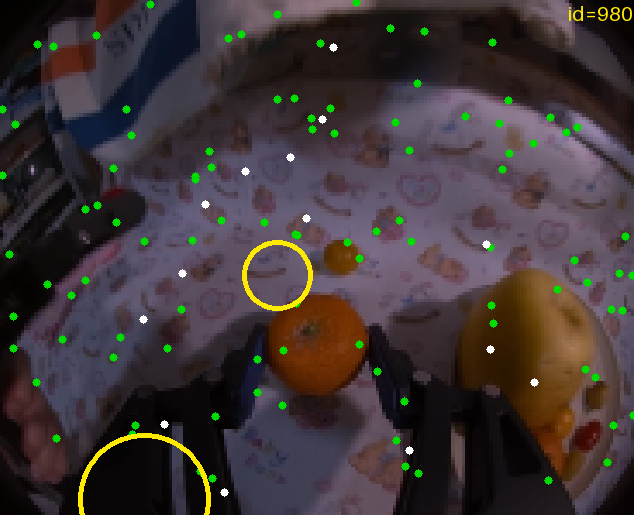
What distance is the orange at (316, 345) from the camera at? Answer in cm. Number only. 9.5
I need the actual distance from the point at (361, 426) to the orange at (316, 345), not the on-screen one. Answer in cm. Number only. 7.3
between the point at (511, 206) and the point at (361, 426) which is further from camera point at (511, 206)
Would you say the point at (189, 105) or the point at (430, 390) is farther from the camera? point at (189, 105)
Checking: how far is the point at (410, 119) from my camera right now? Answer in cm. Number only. 13.8
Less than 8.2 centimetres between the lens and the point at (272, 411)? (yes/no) no
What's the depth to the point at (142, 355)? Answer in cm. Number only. 16.0
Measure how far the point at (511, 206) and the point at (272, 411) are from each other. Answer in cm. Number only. 22.9
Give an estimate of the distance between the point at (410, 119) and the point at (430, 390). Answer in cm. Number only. 16.3
